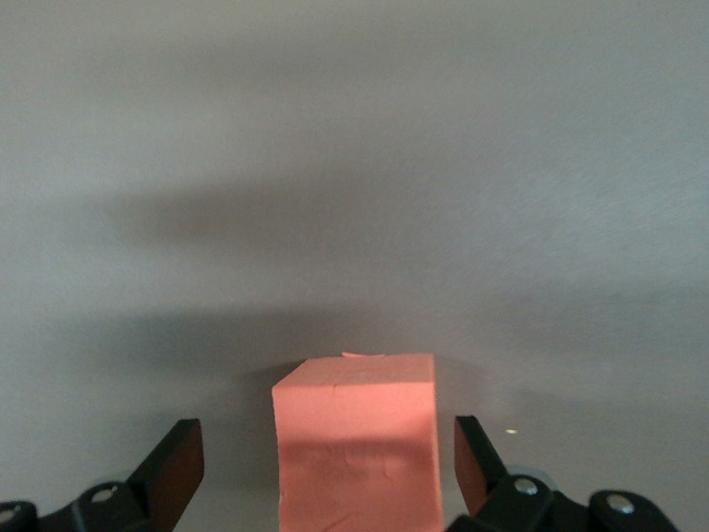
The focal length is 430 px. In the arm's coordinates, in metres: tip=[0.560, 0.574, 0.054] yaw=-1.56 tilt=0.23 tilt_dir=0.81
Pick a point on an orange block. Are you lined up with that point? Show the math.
Orange block: at (356, 442)
Spot straight below the gripper: (329, 423)
Offset right in the image ≈ 0.012 m
Offset up in the image ≈ -0.005 m
Image right, in the arm's axes = (cos(yaw), sin(yaw)) = (cos(-1.56), sin(-1.56)) = (0.011, -1.000)
Image up, in the arm's axes = (-sin(yaw), cos(yaw)) = (1.000, 0.011)
Move = offset right · image right + offset up · image up = 0.012 · (0.011, -1.000) + (-0.005) · (1.000, 0.011) = (-0.005, -0.012) m
Goal = tip + move = (0.560, 0.574) + (-0.005, -0.012) = (0.555, 0.562) m
Length of the move = √((-0.005)² + (-0.012)²) = 0.013 m
Lined up (within 0.02 m)? 0.013 < 0.02, so yes
